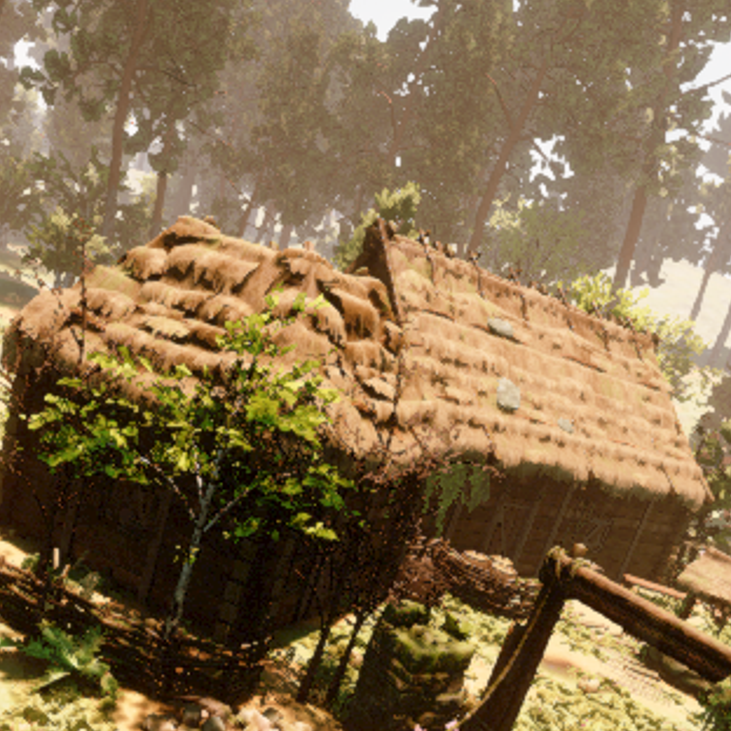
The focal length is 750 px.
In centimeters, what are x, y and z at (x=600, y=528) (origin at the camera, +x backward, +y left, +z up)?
(-2268, -714, -506)

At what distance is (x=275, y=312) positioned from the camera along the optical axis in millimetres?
12805

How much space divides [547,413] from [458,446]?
430cm

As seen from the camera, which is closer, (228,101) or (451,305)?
(451,305)

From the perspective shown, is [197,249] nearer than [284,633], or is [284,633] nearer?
[284,633]

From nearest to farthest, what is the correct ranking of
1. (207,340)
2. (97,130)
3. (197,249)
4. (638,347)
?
(207,340) → (197,249) → (638,347) → (97,130)

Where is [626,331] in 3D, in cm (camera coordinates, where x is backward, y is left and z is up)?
(-2679, -881, 89)

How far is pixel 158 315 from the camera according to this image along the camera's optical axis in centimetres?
1329

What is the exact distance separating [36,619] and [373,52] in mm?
54441

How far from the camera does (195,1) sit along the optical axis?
4679cm

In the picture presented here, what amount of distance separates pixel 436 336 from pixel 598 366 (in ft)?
23.2

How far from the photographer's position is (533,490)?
20.7 metres

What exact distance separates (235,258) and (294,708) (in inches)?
307

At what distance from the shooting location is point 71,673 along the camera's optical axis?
9.35 metres

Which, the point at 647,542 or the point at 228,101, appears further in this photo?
the point at 228,101

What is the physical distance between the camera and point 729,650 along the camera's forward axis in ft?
25.0

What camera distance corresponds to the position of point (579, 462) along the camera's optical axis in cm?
2111

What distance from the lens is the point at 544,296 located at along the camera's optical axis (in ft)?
79.5

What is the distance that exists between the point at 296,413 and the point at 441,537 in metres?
10.5

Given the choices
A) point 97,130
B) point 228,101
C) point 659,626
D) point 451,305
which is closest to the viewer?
point 659,626

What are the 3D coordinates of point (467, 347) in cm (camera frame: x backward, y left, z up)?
(-2041, -264, 29)

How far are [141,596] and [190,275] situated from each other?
19.0 ft

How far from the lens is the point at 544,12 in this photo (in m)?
68.9
